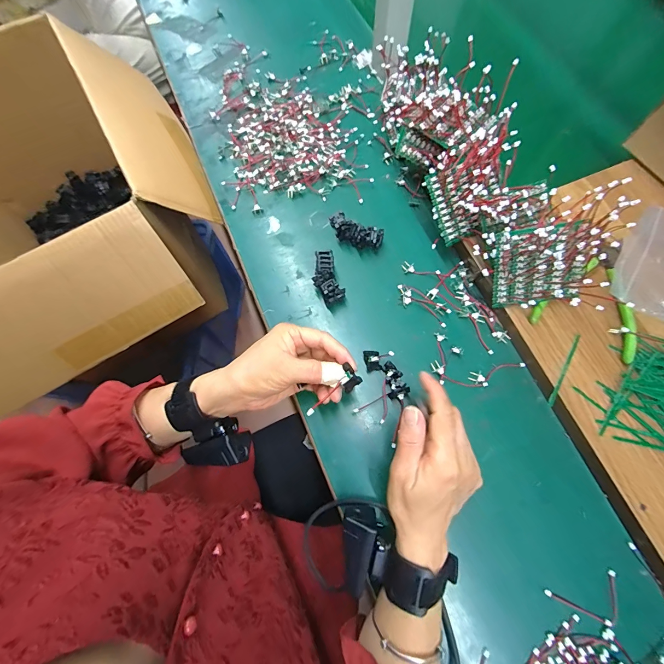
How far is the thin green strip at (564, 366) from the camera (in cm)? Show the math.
Opposite edges: (580, 335), (549, 405)
Actual span ≈ 8.1 cm
Span in the image = sqrt((580 - 549)^2 + (405 - 335)^2) = 77 px
Focal length ≈ 330 px
Depth = focal length * actual span / span in the image = 330 * 8.1 / 77 = 34.7 cm
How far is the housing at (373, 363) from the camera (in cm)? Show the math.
Opposite edges: (370, 350), (370, 373)
Actual span ≈ 2.6 cm
Span in the image = 373 - 350 = 23 px
Depth = focal length * actual span / span in the image = 330 * 2.6 / 23 = 37.3 cm
